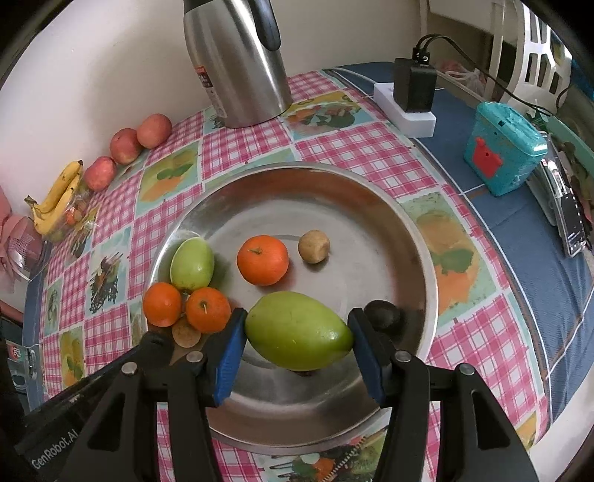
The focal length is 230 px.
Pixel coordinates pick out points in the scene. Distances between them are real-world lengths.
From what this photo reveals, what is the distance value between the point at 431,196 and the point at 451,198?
2.3 centimetres

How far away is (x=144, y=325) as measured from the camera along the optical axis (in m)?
0.156

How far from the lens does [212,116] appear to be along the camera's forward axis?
1.137ft

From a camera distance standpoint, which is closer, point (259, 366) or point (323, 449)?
point (323, 449)

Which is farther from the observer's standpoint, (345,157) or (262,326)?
(345,157)

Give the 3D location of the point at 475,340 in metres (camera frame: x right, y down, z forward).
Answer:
(0.142, 0.068, 0.129)

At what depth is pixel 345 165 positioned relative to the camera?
0.736ft

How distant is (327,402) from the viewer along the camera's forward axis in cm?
13.4

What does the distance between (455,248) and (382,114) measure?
21.0 cm

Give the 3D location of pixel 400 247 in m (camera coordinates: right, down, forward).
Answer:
(0.076, -0.005, 0.154)

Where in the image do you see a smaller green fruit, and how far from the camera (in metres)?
(192, 264), 0.171 metres

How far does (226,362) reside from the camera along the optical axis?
77mm

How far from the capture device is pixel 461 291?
0.149 metres

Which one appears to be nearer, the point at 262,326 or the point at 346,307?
the point at 262,326

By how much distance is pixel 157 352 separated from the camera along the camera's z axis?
0.108 m

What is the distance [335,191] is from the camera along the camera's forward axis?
0.617 feet

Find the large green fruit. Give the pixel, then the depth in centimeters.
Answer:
(297, 330), 9.4 centimeters

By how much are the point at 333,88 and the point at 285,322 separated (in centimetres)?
38.5

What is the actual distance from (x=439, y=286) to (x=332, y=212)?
0.366 ft
